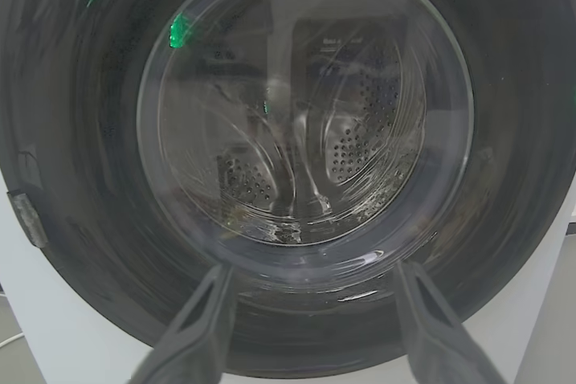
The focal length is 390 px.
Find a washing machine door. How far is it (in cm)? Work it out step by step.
Location: (63, 169)
Opposite edges: (2, 173), (573, 173)
Span in the image = 573 − 2 = 571 px
Physical span ≈ 48.8 cm
Depth = focal length × physical span / span in the image = 390 × 48.8 / 571 = 33.3 cm
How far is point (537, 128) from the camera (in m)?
0.352
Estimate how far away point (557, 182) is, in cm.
37.4
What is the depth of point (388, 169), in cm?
42.5
